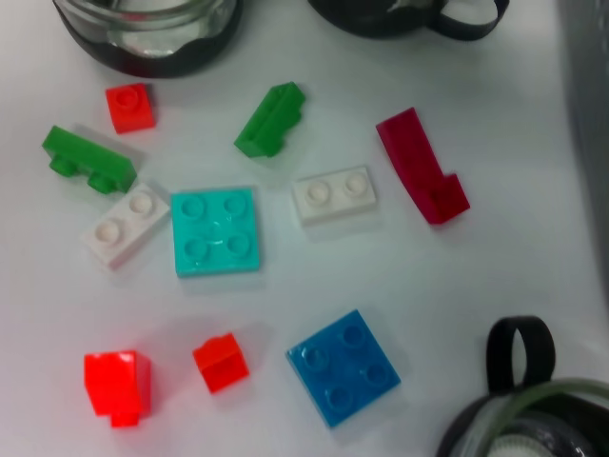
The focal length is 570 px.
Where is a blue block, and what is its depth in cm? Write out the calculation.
Location: (341, 364)
Edge pixels: (320, 331), (366, 405)
Span in pixels = √((366 - 320)² + (405 - 331)²) = 87 px
Physical span ≈ 3.1 cm
Depth = focal length · physical span / span in pixels = 570 · 3.1 / 87 = 20.3 cm
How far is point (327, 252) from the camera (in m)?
0.235
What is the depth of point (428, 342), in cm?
22.8
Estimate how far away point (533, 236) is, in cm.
24.8
